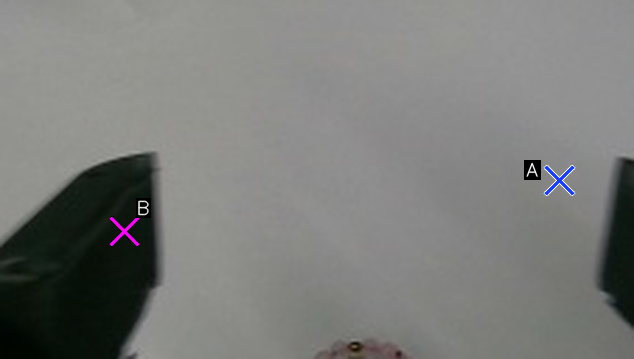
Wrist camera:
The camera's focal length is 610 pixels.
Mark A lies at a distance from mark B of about 12.5 centimetres.
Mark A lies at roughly 16.7 centimetres from the camera.
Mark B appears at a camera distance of 8.4 centimetres.
